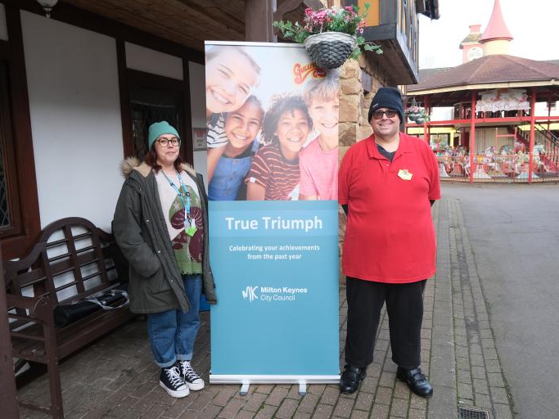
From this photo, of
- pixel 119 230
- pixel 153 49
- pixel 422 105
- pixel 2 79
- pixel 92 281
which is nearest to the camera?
pixel 119 230

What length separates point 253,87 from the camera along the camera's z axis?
114 inches

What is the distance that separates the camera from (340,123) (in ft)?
17.4

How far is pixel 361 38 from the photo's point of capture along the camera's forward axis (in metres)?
2.97

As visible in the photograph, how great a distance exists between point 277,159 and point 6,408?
6.29 ft

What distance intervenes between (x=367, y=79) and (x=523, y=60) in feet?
63.9

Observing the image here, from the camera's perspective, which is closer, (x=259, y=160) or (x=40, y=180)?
(x=259, y=160)

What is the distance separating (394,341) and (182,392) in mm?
1455

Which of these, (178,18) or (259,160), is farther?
(178,18)

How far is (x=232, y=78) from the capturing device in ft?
9.47

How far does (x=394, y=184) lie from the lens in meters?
2.78

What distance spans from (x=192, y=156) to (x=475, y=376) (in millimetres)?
4097

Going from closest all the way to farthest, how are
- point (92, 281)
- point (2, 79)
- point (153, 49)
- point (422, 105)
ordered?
point (2, 79)
point (92, 281)
point (153, 49)
point (422, 105)

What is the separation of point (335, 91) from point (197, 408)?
2.20m

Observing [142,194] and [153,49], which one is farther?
[153,49]

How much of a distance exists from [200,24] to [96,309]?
9.75 feet

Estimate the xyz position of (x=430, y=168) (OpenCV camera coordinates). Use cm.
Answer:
(95, -26, 290)

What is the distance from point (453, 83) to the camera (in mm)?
20103

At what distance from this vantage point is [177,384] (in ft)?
9.93

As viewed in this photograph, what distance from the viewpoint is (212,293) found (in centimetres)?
303

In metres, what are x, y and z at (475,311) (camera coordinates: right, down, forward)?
(2.06, 1.07, 4.84)

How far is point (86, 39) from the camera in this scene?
4099 mm

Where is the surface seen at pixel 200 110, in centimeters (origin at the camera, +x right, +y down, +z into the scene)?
(-107, -134, 620)
